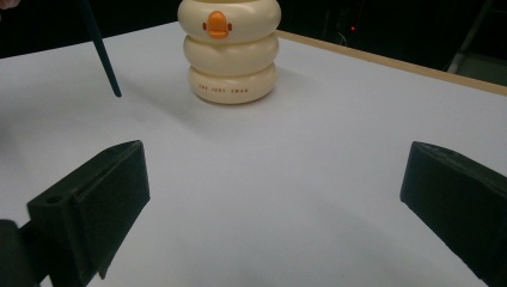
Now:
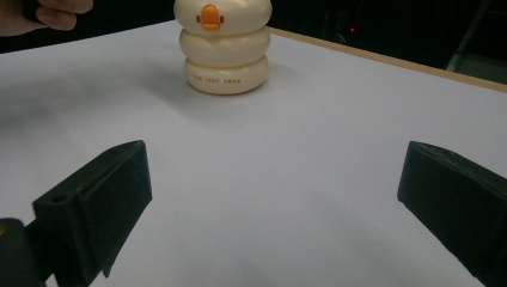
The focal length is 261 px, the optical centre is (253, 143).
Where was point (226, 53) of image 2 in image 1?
[233, 61]
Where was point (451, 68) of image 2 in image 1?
[453, 69]
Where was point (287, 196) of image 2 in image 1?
[303, 220]
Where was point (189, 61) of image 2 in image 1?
[194, 69]
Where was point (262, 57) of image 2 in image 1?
[270, 65]
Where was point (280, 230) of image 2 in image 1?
[298, 259]
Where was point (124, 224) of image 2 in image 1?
on the gripper
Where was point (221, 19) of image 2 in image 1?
[229, 27]
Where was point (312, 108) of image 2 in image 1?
[323, 118]
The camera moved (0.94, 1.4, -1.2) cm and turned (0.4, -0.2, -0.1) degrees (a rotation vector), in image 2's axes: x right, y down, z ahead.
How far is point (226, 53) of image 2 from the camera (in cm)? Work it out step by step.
Match in image 1: (233, 61)
Lens distortion: small
With the camera's turn undone = (233, 61) rotated by (-0.4, 0.2, 0.1) degrees = (234, 63)
Shift in y = 63 − 53 = 10 px
Pixels from centre = 63 − 143 = -80 px
Depth = (focal length × move down − pixels from centre × move ahead) / shift = (261 × 1.4 − (-80) × (-1.2)) / 10 = (365.4 − 96) / 10 = 269.4 / 10 = 26.9 cm
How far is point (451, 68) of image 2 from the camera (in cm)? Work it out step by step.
Match in image 1: (453, 69)
Lens distortion: small
With the camera's turn undone = (453, 69) rotated by (-0.4, 0.2, 0.1) degrees = (454, 71)
Shift in x = 454 − 451 = 3 px, too small to triangulate
Depth ≈ 132.4 cm
